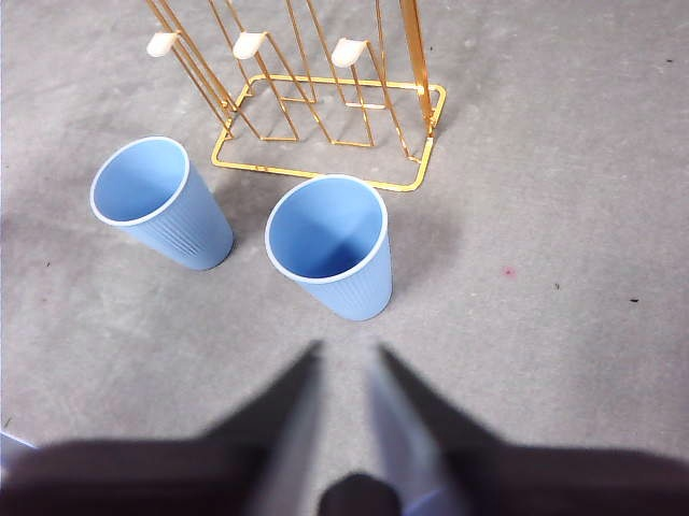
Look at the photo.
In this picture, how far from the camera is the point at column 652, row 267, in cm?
36.7 cm

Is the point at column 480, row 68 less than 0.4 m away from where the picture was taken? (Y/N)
N

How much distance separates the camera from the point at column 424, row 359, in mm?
373 mm

